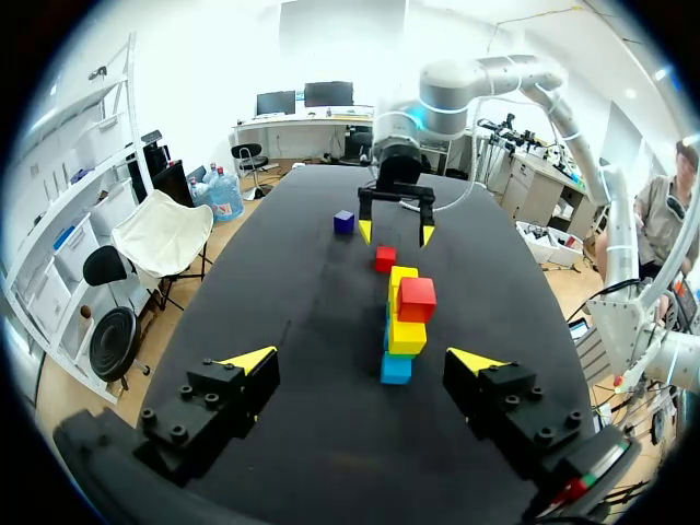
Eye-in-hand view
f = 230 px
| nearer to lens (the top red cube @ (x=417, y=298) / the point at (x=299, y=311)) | The top red cube @ (x=417, y=298). |
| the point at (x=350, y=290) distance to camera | 35 centimetres. |
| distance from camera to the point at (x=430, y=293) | 20 centimetres. |
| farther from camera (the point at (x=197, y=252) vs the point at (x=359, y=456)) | The point at (x=197, y=252). |
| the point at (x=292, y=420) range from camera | 21 centimetres. |
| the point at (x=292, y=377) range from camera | 25 centimetres. |
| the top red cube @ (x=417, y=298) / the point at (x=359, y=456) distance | 18 centimetres. |
